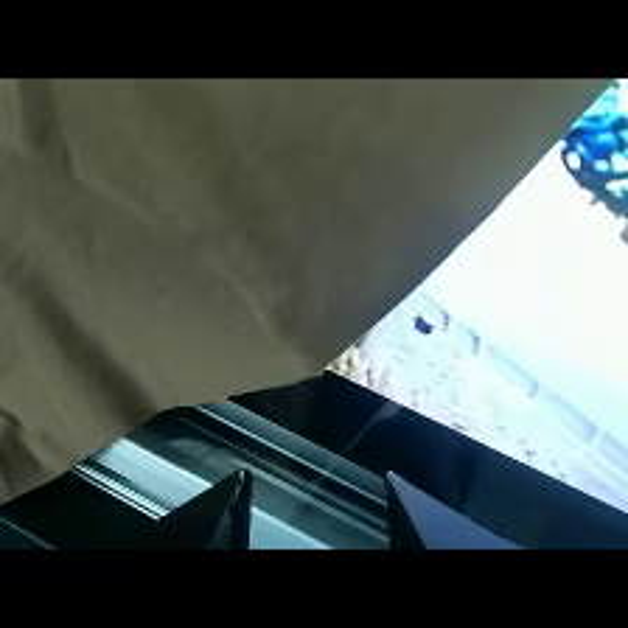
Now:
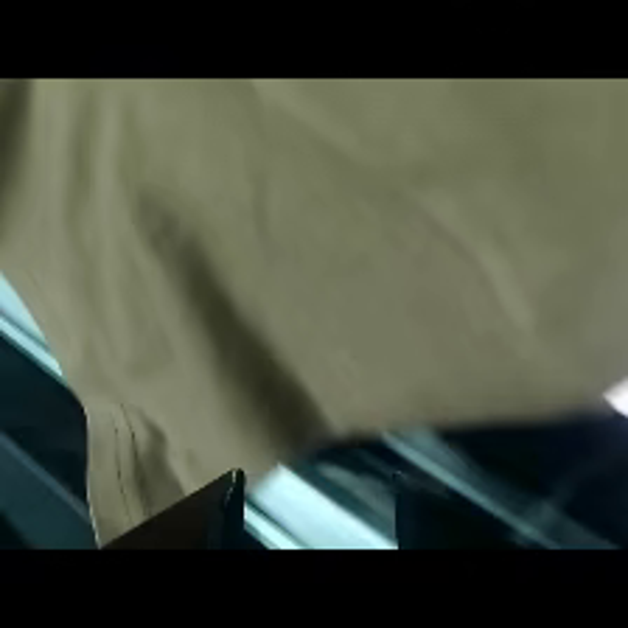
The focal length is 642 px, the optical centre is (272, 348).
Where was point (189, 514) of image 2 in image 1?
on the gripper
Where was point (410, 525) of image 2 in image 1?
on the gripper
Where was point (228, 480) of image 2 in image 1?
on the gripper
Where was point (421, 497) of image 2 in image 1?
on the gripper
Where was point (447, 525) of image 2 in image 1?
on the gripper
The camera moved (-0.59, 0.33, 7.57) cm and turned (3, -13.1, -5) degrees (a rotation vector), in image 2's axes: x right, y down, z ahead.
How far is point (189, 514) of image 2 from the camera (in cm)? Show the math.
Match in image 1: it moves with the camera, so can't triangulate
Depth by eye ≈ 15.5 cm
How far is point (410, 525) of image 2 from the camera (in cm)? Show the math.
Match in image 1: it moves with the camera, so can't triangulate
Depth by eye ≈ 17.1 cm
